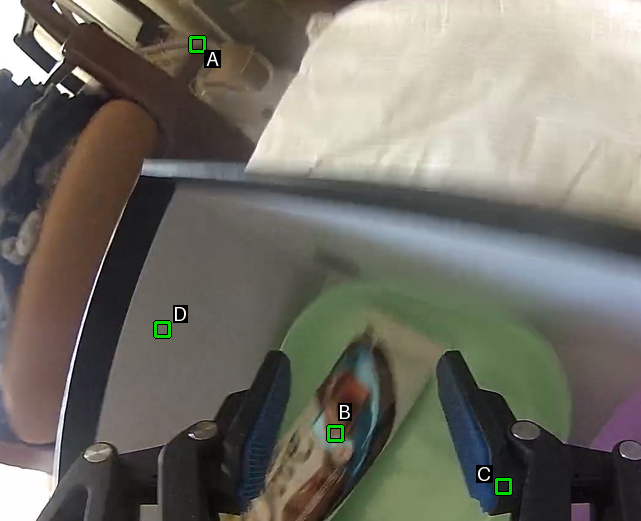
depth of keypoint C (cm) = 5.7
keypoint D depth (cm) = 14.7
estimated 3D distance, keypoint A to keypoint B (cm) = 104.3
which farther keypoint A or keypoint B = keypoint A
